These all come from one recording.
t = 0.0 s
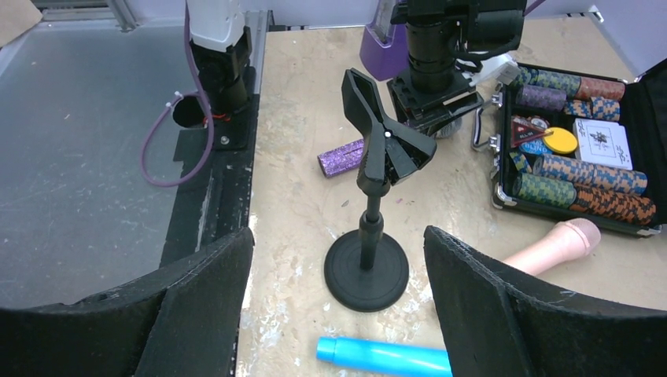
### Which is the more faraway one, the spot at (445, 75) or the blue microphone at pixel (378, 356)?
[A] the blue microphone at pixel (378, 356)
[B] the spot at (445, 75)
[B] the spot at (445, 75)

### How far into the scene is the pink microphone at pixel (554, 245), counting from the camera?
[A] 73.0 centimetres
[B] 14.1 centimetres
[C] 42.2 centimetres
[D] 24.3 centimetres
[C] 42.2 centimetres

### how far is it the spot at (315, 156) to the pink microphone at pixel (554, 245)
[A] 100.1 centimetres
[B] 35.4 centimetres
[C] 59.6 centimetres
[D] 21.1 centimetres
[B] 35.4 centimetres

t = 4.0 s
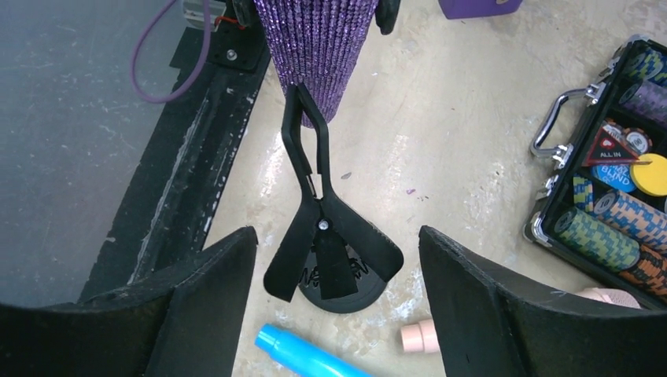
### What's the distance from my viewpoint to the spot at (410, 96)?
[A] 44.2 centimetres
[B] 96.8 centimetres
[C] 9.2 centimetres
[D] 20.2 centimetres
[A] 44.2 centimetres

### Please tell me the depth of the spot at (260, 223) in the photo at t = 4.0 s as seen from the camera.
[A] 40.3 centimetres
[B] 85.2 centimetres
[A] 40.3 centimetres

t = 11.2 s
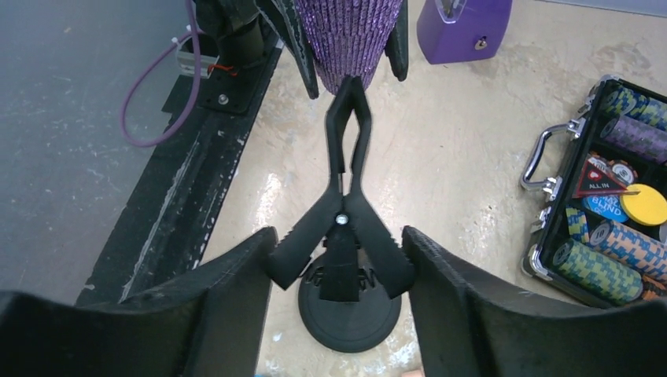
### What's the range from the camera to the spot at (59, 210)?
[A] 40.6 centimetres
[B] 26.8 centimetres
[A] 40.6 centimetres

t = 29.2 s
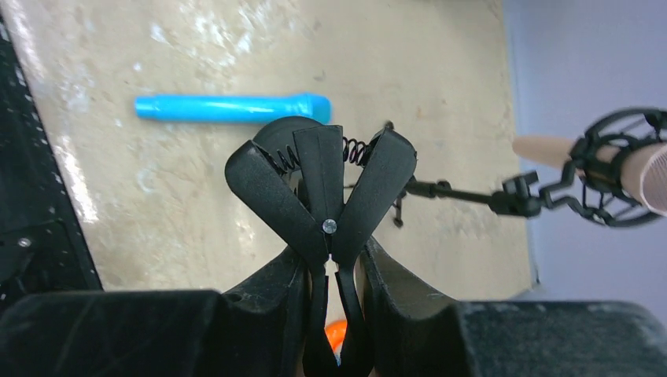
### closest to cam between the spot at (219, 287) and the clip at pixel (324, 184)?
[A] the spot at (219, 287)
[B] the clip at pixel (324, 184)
[B] the clip at pixel (324, 184)

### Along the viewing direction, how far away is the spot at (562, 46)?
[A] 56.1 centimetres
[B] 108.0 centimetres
[A] 56.1 centimetres

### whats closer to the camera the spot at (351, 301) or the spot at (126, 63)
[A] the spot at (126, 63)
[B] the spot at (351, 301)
[B] the spot at (351, 301)

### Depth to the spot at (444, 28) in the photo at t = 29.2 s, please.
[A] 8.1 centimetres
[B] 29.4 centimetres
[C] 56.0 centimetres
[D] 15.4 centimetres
[C] 56.0 centimetres

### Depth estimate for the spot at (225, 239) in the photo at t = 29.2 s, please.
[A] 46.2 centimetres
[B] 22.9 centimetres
[A] 46.2 centimetres

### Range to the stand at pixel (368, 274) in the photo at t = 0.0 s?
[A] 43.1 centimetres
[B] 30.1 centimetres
[A] 43.1 centimetres

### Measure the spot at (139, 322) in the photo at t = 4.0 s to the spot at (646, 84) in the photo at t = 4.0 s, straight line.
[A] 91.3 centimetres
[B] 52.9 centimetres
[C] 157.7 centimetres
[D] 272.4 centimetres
[B] 52.9 centimetres

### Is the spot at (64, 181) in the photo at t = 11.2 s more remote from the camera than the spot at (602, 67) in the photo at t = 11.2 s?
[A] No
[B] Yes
[A] No

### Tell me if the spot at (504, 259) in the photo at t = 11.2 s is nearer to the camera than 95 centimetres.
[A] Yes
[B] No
[A] Yes

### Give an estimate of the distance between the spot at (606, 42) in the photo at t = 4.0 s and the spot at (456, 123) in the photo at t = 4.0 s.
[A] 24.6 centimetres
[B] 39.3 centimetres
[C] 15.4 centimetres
[A] 24.6 centimetres

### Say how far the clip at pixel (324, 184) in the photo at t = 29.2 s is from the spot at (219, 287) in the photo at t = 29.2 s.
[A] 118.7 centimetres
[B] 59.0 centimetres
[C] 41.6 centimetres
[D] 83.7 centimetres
[C] 41.6 centimetres

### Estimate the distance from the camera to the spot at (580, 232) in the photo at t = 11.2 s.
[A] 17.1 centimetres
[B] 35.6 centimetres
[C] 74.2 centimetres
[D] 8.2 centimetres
[B] 35.6 centimetres

